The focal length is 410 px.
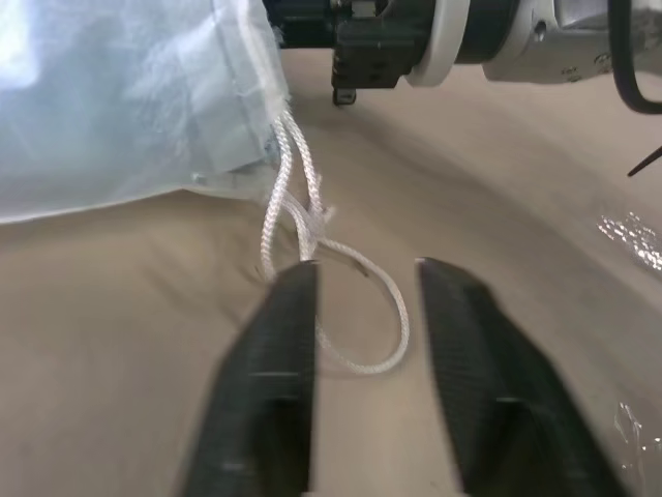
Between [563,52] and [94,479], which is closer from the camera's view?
[94,479]

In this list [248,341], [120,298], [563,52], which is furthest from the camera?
[563,52]

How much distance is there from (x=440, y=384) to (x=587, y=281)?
167 millimetres

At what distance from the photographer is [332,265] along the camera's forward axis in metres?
0.153

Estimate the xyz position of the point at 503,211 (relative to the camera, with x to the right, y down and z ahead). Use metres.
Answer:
(0.093, -0.020, 0.218)

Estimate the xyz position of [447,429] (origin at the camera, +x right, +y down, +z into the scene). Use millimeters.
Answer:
(24, 37, 82)

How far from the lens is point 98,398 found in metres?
0.102

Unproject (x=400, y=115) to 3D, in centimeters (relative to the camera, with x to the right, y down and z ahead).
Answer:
(4.1, -7.8, 23.6)

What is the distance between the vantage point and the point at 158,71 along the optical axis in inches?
4.46

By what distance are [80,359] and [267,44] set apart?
101mm

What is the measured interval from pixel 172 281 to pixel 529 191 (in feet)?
0.685

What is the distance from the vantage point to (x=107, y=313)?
114mm

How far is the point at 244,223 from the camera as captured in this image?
0.148 metres

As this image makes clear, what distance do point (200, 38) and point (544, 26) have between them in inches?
5.11

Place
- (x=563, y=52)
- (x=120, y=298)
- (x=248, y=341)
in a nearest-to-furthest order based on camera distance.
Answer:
(x=248, y=341)
(x=120, y=298)
(x=563, y=52)

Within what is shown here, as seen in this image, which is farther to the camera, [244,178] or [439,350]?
[244,178]

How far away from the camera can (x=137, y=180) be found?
126mm

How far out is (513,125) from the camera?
0.283 metres

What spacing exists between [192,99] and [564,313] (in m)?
0.179

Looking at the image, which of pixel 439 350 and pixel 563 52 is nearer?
pixel 439 350

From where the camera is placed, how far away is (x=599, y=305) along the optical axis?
199 millimetres

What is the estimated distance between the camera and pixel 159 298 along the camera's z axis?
12.2cm

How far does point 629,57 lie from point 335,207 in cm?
12.1
